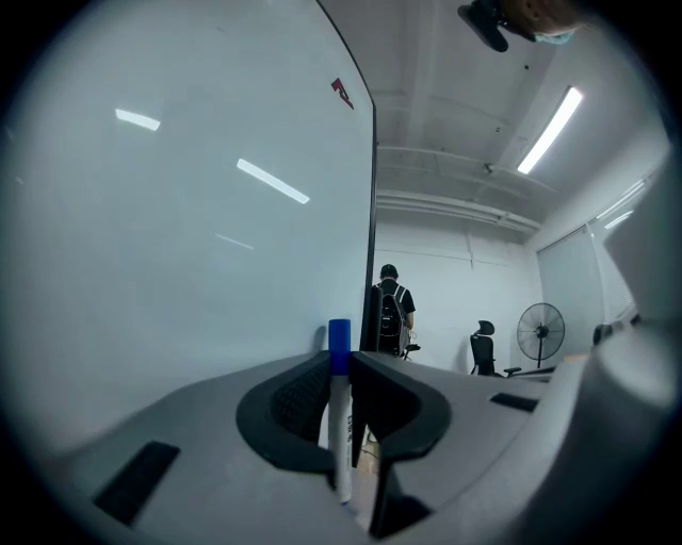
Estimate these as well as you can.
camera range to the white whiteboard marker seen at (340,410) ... 9.7 centimetres.
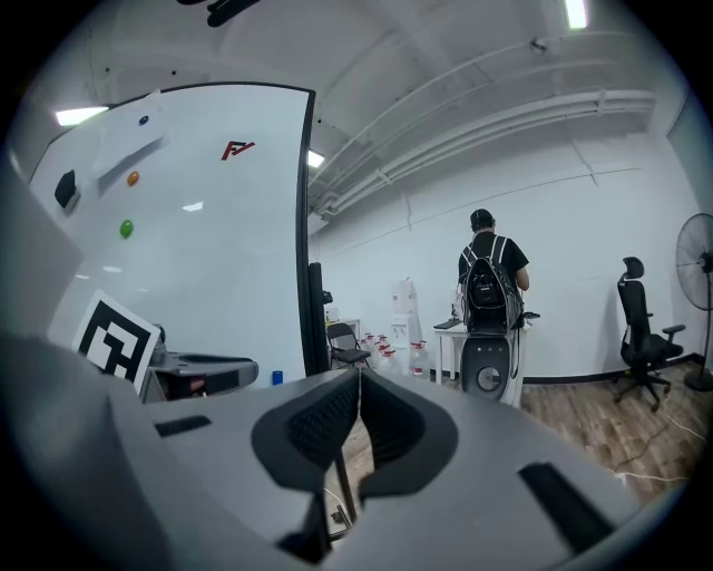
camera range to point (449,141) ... 154.1 centimetres.
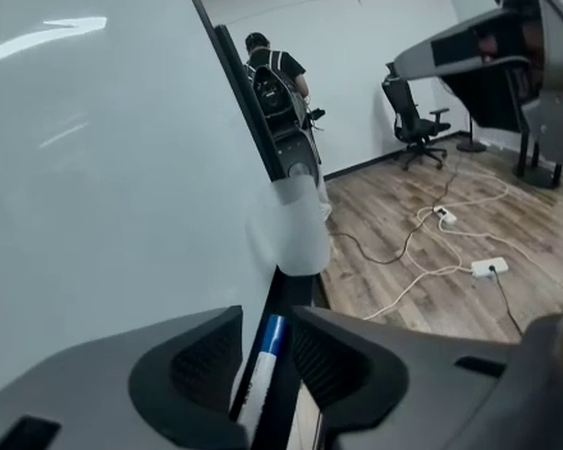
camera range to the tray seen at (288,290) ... 23.2 centimetres.
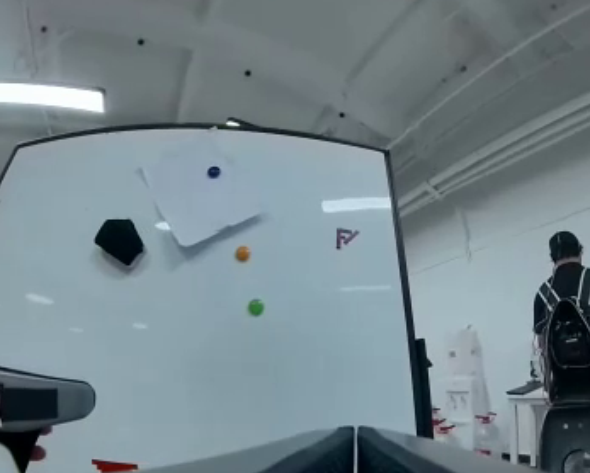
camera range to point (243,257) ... 57.8 centimetres.
